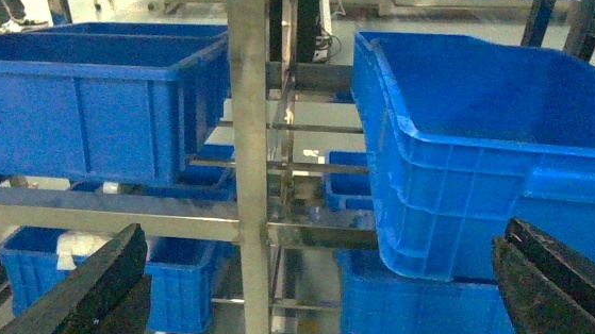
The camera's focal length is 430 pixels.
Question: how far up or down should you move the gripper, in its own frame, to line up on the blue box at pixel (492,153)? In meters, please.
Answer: Down: 0.14 meters

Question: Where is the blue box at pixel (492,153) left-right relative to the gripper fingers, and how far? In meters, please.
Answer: Right: 0.17 meters

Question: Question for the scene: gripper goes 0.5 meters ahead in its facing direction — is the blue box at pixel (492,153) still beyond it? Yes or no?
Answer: No

